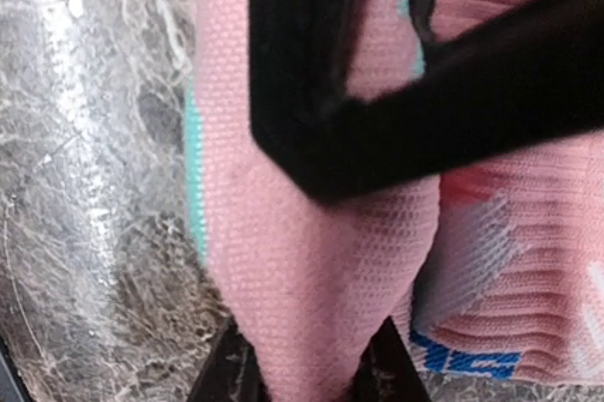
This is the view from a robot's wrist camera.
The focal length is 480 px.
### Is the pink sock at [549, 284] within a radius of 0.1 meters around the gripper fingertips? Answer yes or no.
Yes

